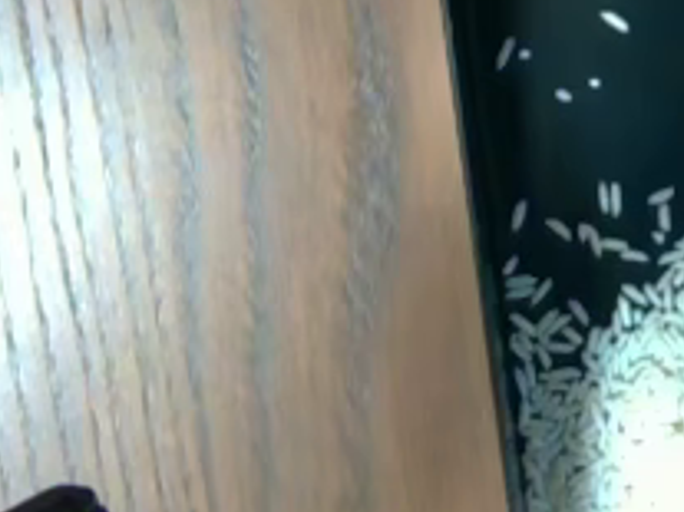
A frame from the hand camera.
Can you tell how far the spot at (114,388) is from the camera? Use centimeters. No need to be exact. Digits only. 24
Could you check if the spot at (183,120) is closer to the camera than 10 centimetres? Nope.
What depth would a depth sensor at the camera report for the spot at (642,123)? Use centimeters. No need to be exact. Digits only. 22
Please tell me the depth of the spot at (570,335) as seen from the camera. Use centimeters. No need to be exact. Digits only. 23
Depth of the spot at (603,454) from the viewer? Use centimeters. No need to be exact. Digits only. 24
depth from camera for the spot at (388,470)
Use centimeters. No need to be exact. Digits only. 24
